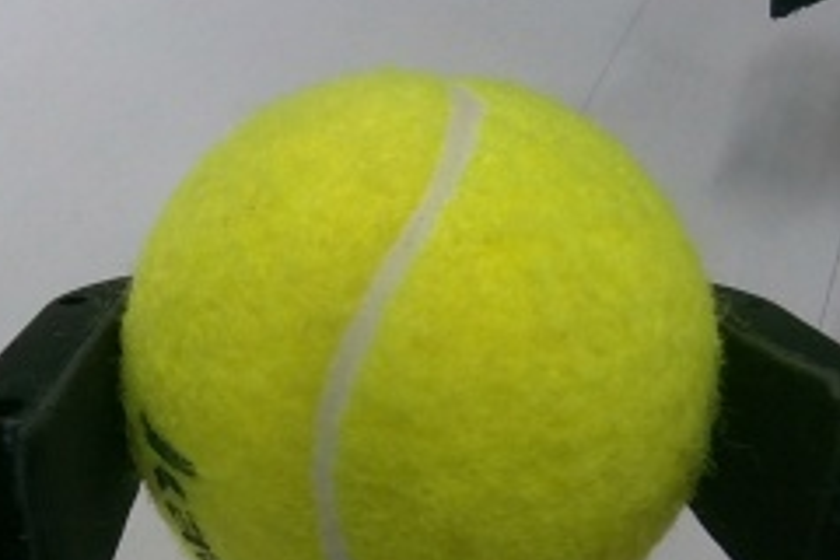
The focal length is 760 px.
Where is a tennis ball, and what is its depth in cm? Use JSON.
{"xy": [421, 341], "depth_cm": 5.7}
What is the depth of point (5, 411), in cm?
7.4
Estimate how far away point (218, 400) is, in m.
0.06
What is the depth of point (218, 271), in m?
0.06
